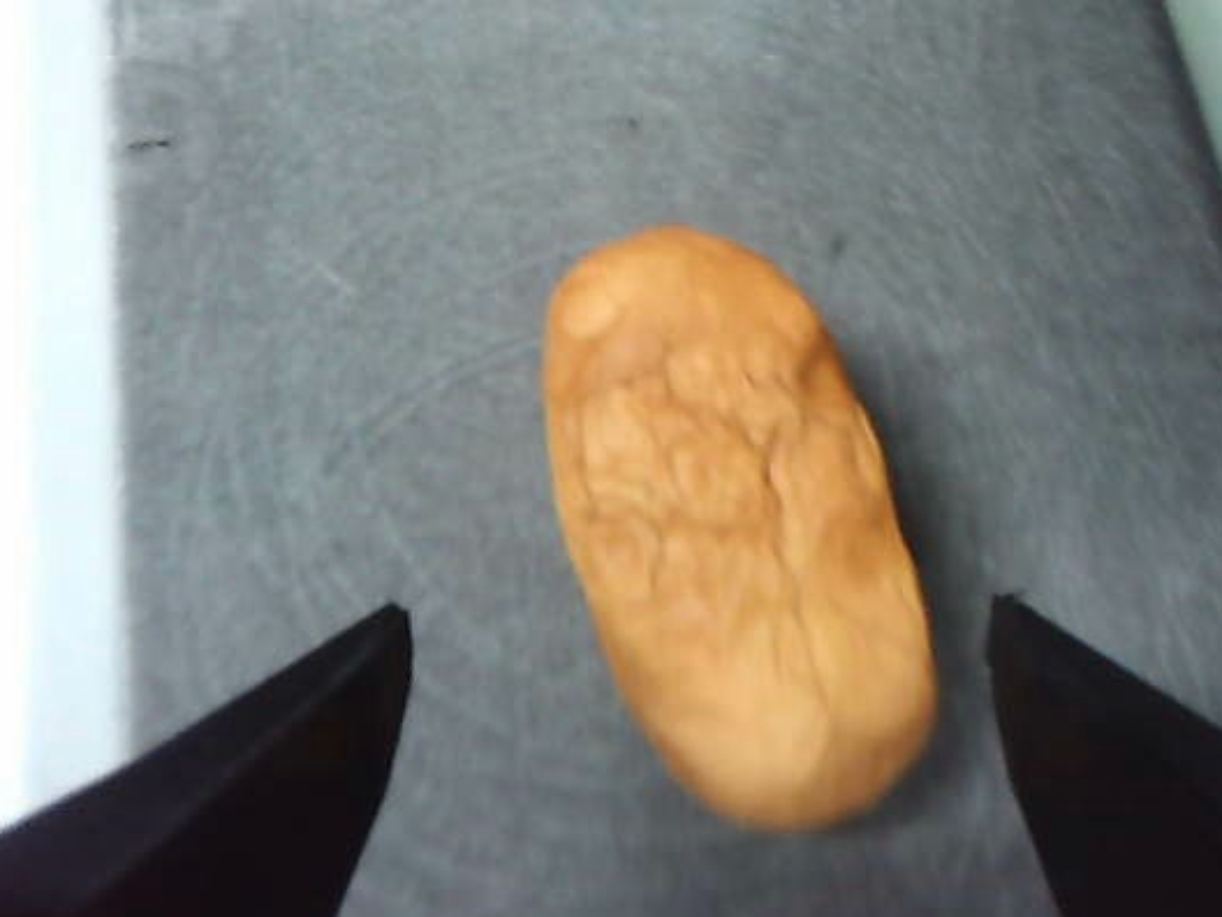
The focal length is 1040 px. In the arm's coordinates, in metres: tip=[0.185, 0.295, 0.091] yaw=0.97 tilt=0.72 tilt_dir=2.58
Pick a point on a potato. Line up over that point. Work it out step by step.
Potato: pixel (739, 515)
Where the gripper would land: (709, 656)
Offset right in the image ≈ 0.004 m
Offset up in the image ≈ 0.019 m
Image right, in the arm's axes = (cos(yaw), sin(yaw)) = (cos(0.97), sin(0.97)) = (0.565, 0.825)
Image up, in the arm's axes = (-sin(yaw), cos(yaw)) = (-0.825, 0.565)
Move = offset right * image right + offset up * image up = 0.004 * (0.565, 0.825) + 0.019 * (-0.825, 0.565) = (-0.013, 0.014) m
New position = tip + move = (0.185, 0.295) + (-0.013, 0.014) = (0.172, 0.309) m
Distance to move = sqrt((-0.013)^2 + 0.014^2) = 0.019 m
Lined up to begin with (within 0.02 m)? 0.019 < 0.02, so yes
